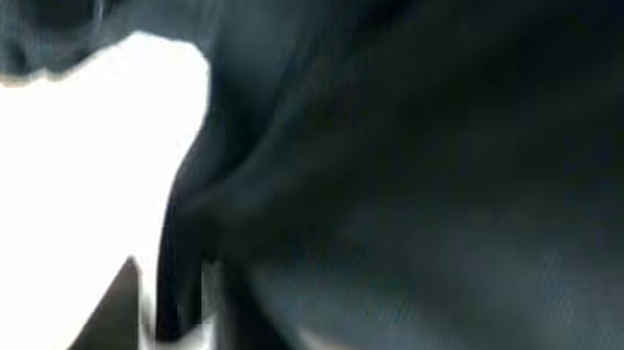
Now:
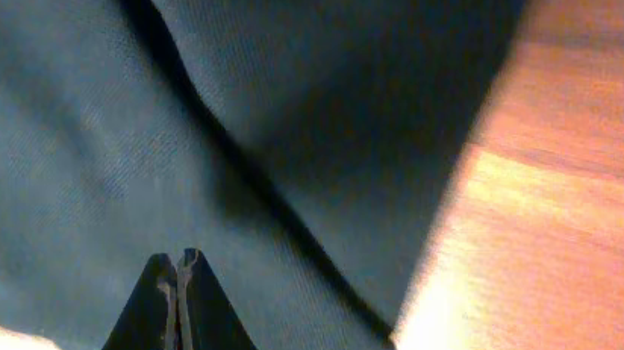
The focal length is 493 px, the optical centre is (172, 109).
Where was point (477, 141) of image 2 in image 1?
out of view
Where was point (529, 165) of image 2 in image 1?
out of view
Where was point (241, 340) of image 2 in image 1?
on the gripper
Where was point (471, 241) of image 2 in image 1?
out of view
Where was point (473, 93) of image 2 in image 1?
out of view
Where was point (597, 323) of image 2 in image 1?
out of view
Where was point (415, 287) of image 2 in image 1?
out of view
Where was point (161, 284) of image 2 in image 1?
on the gripper
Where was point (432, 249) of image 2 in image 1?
out of view
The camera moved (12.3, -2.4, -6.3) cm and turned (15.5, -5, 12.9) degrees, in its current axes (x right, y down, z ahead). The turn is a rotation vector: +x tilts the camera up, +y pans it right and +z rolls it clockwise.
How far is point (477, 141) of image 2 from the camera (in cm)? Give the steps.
Same point in image 1: out of view, so can't triangulate
Depth by eye ≈ 12.6 cm
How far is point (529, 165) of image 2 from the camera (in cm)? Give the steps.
Same point in image 1: out of view, so can't triangulate
Depth by eye ≈ 12.2 cm
